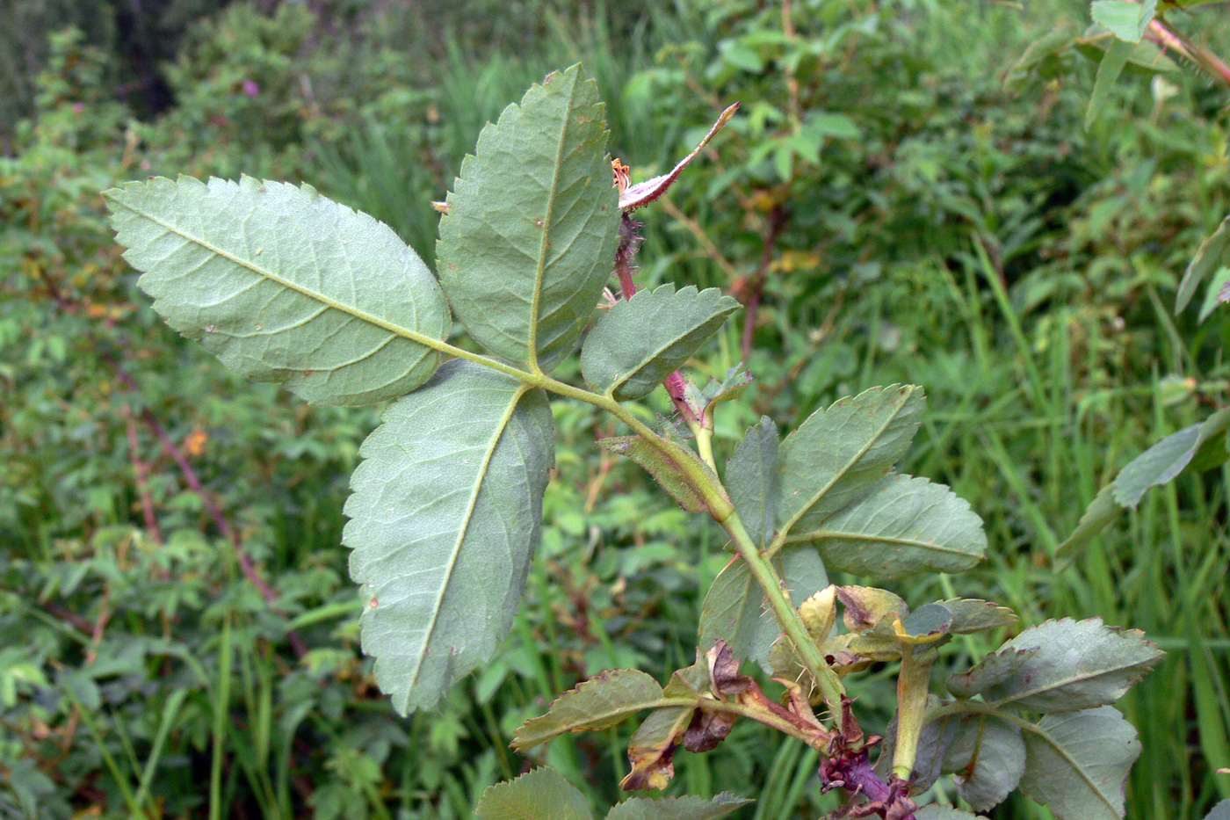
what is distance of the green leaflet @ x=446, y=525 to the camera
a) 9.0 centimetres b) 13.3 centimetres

b

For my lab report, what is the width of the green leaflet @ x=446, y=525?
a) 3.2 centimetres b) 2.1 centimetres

b

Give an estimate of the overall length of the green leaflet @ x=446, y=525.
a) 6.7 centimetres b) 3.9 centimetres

b

